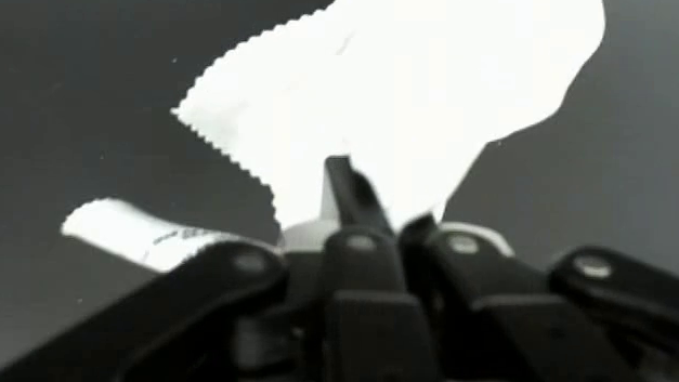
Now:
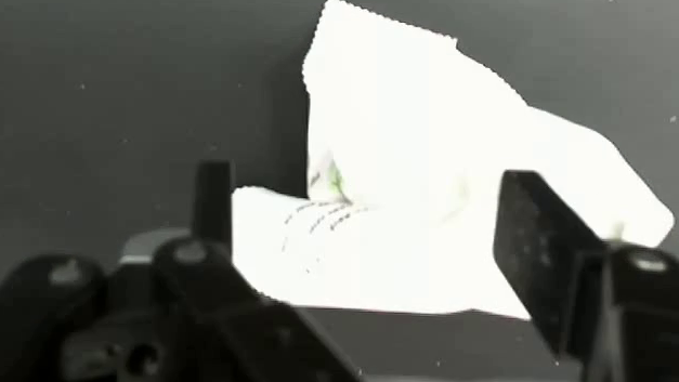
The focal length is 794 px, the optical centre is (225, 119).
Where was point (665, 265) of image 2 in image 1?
on the gripper
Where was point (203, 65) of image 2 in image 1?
out of view
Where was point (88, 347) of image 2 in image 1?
on the gripper
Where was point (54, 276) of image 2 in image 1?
on the gripper
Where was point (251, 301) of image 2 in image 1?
on the gripper
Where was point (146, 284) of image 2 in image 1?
on the gripper
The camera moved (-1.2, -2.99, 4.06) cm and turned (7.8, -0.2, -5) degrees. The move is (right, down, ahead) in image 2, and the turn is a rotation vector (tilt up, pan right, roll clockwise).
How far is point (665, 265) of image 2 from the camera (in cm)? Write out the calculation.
Match in image 1: it moves with the camera, so can't triangulate
Depth by eye ≈ 12.3 cm
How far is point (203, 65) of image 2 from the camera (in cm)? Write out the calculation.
Match in image 1: out of view, so can't triangulate
Depth by eye ≈ 32.9 cm
